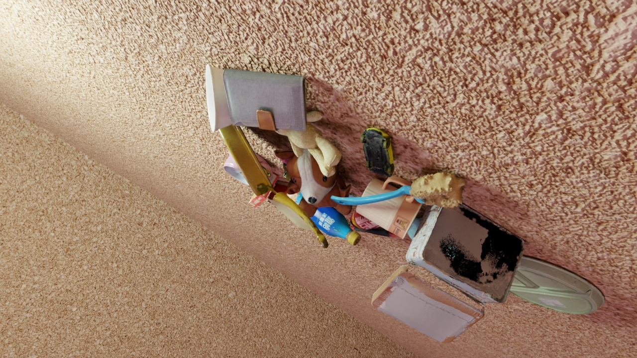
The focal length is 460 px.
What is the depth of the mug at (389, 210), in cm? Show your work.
Endpoints: (365, 188), (416, 216)
Real span: about 11.1 cm
Span in the image = sqrt((416 - 365)^2 + (216 - 188)^2) = 58 px
Distance = focal length * real span / span in the image = 460 * 11.1 / 58 = 88.0 cm
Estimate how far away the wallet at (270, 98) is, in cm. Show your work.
Endpoints: (226, 96), (304, 102)
Real span: about 12.6 cm
Span in the image = sqrt((304 - 226)^2 + (102 - 96)^2) = 78 px
Distance = focal length * real span / span in the image = 460 * 12.6 / 78 = 74.3 cm
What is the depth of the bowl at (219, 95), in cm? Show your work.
Endpoints: (209, 64), (220, 128)
Real span: about 11.5 cm
Span in the image = sqrt((220 - 209)^2 + (128 - 64)^2) = 65 px
Distance = focal length * real span / span in the image = 460 * 11.5 / 65 = 81.4 cm
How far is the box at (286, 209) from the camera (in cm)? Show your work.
Endpoints: (277, 180), (305, 229)
Real span: about 15.8 cm
Span in the image = sqrt((305 - 277)^2 + (229 - 180)^2) = 56 px
Distance = focal length * real span / span in the image = 460 * 15.8 / 56 = 129.8 cm
